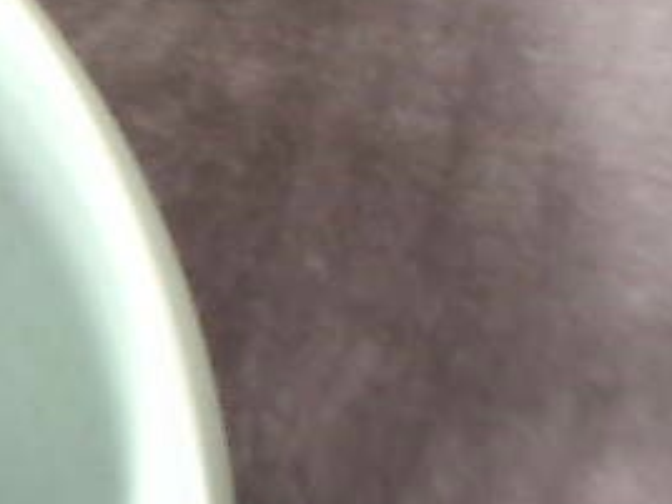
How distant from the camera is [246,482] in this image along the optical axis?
17.3 cm

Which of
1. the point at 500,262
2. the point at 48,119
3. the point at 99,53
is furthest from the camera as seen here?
the point at 99,53

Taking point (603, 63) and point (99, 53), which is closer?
point (603, 63)

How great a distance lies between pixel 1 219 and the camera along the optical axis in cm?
15.5

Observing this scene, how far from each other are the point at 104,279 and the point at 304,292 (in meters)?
0.039

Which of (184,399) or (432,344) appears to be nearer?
(184,399)

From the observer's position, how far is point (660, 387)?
153mm

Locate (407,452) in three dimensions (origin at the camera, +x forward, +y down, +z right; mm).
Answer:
(164, 29, 10)

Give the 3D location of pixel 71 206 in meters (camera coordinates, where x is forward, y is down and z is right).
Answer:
(0.146, -0.006, -0.035)

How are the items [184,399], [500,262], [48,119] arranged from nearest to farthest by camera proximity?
[184,399] < [48,119] < [500,262]

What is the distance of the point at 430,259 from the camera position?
0.167 m

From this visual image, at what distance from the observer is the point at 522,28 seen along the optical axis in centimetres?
16.8

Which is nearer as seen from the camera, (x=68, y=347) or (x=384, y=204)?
(x=68, y=347)

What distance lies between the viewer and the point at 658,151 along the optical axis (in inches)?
6.22

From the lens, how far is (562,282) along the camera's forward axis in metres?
0.160

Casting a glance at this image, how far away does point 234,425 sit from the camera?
0.175 m

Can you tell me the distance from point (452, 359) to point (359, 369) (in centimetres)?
1.4

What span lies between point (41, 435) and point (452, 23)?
0.085 meters

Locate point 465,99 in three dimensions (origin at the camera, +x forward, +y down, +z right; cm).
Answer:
(16.9, -2.2, 1.9)

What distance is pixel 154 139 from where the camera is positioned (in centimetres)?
19.0

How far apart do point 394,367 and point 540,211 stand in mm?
30

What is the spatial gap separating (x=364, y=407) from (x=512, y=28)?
0.194 feet

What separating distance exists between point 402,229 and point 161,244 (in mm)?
54
